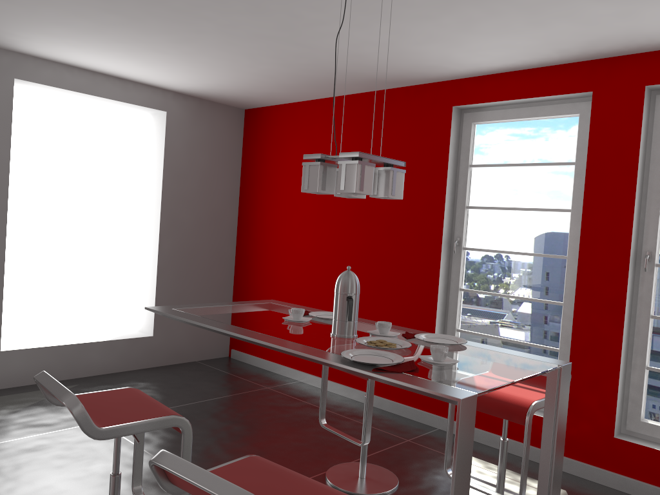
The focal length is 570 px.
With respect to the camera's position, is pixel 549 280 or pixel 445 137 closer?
pixel 549 280

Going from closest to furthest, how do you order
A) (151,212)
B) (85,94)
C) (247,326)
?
(247,326)
(85,94)
(151,212)

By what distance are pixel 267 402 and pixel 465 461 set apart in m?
3.19

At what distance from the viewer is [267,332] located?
229 cm

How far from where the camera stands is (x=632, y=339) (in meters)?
3.50

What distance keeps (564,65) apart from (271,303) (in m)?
2.43

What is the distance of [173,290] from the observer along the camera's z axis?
5.50 metres

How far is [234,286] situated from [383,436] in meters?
2.59

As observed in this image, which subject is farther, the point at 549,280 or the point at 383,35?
the point at 549,280

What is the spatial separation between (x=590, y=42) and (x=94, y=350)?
4.44 metres

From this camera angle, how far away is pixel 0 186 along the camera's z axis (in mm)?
4345

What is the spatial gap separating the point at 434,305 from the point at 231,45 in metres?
2.35

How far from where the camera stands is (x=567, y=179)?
12.4 feet

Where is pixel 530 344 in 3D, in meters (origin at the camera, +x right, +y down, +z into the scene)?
(1.38, 0.67, 3.93)

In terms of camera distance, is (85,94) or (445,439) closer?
(445,439)

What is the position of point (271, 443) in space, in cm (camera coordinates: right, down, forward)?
(-38, 128, 374)

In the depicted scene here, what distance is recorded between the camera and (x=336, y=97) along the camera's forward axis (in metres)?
5.07

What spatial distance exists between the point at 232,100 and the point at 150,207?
1307 millimetres

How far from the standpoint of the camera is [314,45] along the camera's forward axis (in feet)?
12.1

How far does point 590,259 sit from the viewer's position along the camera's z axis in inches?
140

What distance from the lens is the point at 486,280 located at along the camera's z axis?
13.7 ft

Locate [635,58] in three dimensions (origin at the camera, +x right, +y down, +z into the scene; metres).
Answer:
(1.82, -1.13, 3.41)

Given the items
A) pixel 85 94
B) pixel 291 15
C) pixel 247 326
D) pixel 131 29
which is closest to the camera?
pixel 247 326
